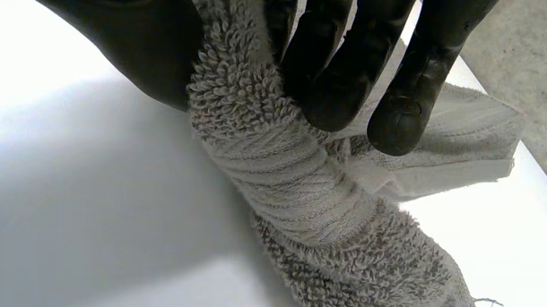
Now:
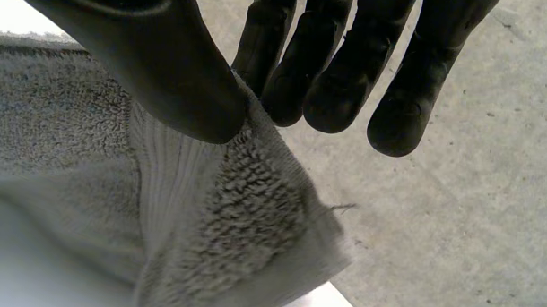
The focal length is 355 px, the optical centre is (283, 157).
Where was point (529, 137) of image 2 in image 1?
out of view
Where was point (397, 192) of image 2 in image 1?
out of view
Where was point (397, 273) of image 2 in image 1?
out of view
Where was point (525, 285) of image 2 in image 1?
out of view
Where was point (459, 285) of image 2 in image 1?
out of view
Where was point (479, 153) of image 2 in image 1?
out of view
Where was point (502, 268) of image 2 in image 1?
out of view
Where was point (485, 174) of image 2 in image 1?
out of view
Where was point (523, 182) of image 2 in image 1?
out of view
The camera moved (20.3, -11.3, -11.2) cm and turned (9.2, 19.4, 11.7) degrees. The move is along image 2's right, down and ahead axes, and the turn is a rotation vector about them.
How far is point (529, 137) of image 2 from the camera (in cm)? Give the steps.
In image 1: out of view, so can't triangulate
Depth: about 58.4 cm
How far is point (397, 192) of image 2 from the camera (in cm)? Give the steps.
In image 1: out of view, so can't triangulate
Depth: about 67.2 cm
